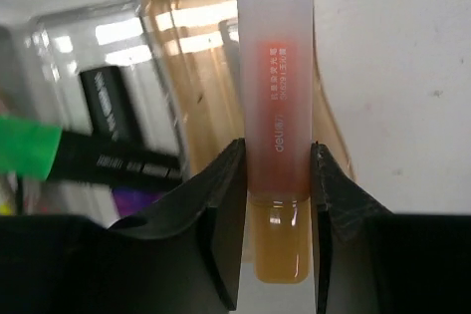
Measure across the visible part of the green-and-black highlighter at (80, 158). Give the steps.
Physical span ~ 2.3 cm
Edge pixels: (76, 180), (85, 135)
Span in the image = sqrt((85 - 76)**2 + (180 - 135)**2) = 46 px
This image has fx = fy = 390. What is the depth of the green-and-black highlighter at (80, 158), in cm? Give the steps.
Depth = focal length * physical span / span in the image = 390 * 2.3 / 46 = 19.5 cm
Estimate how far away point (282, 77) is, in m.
0.126
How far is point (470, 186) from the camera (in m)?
0.286
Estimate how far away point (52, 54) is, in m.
0.235
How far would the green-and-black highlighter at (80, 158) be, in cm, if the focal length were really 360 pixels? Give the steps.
Depth = focal length * physical span / span in the image = 360 * 2.3 / 46 = 18.0 cm
